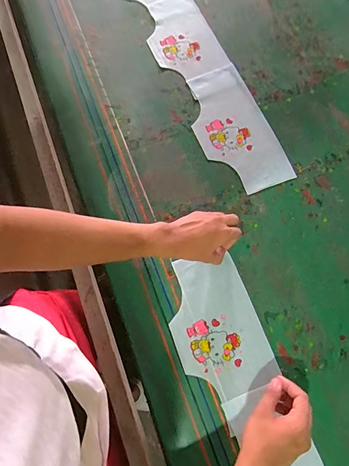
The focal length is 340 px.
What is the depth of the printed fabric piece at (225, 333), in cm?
60.3
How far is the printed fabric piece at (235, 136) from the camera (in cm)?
73.0
